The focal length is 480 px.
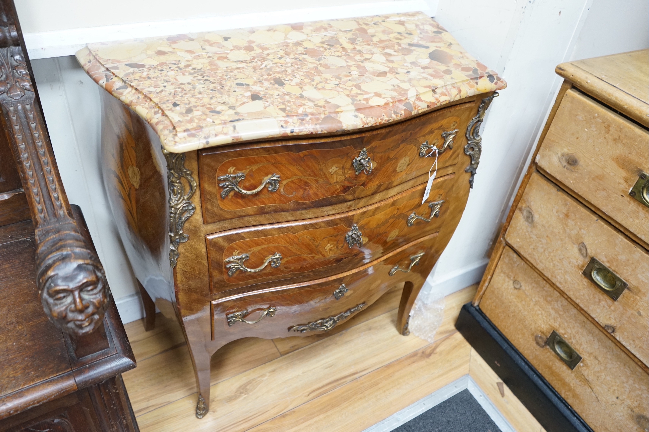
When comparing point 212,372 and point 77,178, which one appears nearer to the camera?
point 77,178

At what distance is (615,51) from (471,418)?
110 cm

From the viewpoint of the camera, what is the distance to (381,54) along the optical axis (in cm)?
95

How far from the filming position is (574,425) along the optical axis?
1.21 m

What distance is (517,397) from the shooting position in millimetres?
1370

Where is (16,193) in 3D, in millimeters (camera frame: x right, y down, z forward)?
(-537, -40, 832)

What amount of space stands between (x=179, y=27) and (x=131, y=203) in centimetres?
37

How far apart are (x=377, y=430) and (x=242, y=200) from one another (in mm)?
799

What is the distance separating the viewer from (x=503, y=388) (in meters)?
1.39

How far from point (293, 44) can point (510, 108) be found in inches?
23.1

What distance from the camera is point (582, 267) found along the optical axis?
1.08m

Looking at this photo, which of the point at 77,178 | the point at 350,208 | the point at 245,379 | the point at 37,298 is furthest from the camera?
the point at 245,379

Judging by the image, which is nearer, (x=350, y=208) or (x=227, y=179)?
(x=227, y=179)

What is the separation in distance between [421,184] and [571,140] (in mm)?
342

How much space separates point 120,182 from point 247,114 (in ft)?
1.17

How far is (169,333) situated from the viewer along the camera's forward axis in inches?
55.3

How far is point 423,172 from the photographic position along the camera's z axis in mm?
960

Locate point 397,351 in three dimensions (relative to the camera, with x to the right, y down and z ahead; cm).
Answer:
(22, 41, 144)

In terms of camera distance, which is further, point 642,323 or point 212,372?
point 212,372

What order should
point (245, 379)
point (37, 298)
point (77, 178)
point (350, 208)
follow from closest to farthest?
point (37, 298)
point (350, 208)
point (77, 178)
point (245, 379)

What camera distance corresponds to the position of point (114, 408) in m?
0.74

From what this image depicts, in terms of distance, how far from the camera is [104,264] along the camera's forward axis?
1.27 metres

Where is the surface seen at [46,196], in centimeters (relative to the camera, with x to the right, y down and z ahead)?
(-37, -3, 63)
